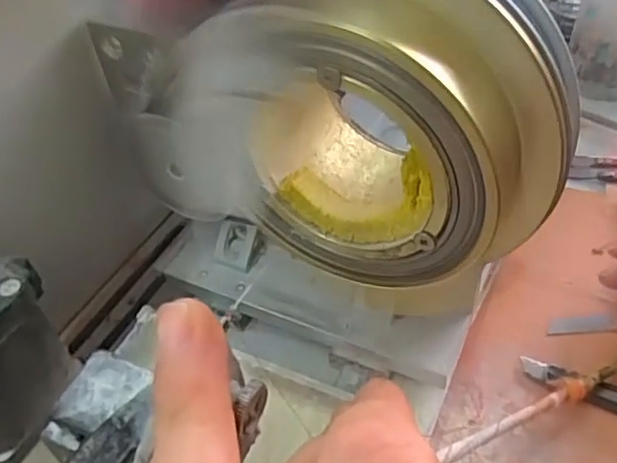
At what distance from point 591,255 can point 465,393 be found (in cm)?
11.7

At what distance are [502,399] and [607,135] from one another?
0.220 m

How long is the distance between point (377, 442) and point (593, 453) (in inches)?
7.99

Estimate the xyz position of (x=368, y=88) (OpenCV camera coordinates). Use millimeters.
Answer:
(16, -36, 151)

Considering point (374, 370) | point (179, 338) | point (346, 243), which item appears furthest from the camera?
point (374, 370)

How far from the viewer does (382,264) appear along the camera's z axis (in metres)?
0.199

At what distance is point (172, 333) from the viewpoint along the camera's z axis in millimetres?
128

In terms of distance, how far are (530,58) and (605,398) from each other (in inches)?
7.50

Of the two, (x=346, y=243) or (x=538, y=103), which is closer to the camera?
(x=538, y=103)

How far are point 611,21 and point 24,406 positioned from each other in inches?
16.09

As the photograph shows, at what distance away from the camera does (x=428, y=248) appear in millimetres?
181

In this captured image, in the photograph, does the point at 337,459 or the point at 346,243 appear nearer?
the point at 337,459

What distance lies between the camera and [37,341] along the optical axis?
22.0 centimetres

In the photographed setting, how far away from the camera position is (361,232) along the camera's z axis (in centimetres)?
19.5

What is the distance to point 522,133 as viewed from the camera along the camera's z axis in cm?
16.1

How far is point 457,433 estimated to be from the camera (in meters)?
0.272

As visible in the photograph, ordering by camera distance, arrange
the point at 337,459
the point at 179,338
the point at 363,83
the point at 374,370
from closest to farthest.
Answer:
1. the point at 337,459
2. the point at 179,338
3. the point at 363,83
4. the point at 374,370

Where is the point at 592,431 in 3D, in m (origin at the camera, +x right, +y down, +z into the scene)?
(0.126, 0.088, 0.265)

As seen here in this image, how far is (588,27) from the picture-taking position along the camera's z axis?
412 millimetres

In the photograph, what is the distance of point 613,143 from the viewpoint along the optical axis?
40.0cm

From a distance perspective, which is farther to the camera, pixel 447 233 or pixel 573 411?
pixel 573 411

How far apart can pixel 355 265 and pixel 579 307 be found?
0.541ft

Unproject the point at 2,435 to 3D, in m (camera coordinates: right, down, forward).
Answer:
(-0.100, 0.067, 0.223)
